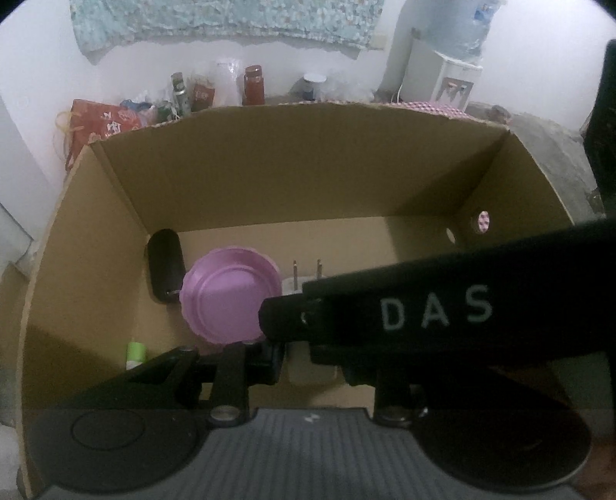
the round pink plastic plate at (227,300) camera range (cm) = 19.4
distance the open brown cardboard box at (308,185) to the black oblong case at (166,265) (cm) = 13.0
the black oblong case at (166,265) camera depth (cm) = 20.8
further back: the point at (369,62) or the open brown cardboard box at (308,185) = point at (369,62)
